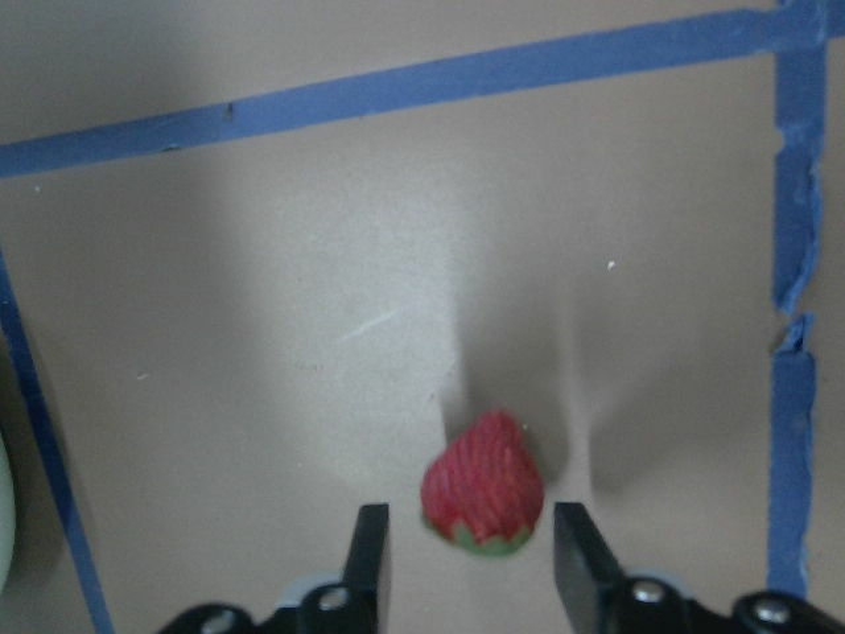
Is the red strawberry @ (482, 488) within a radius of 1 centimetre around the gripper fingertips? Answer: nope
